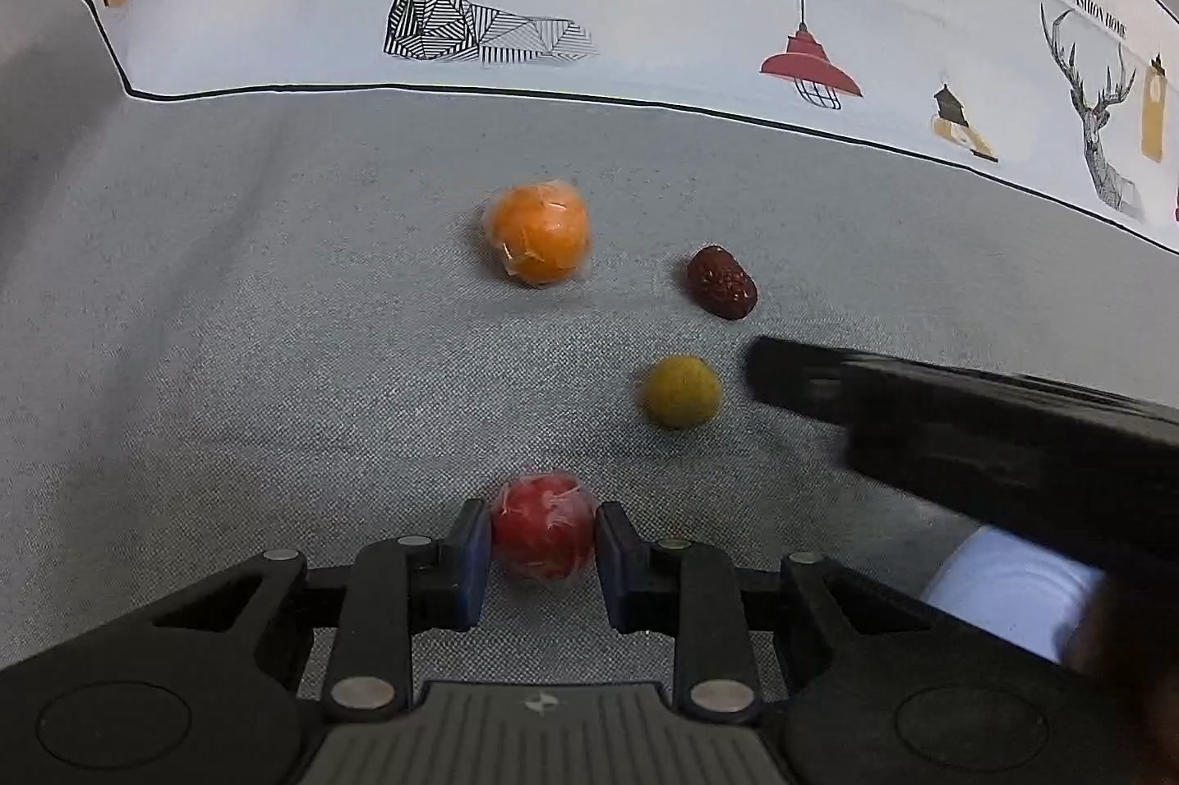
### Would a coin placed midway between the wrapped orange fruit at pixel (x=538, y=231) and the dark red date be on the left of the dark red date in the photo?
Yes.

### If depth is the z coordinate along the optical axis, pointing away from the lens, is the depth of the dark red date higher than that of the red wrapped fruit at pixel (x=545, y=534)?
Yes.

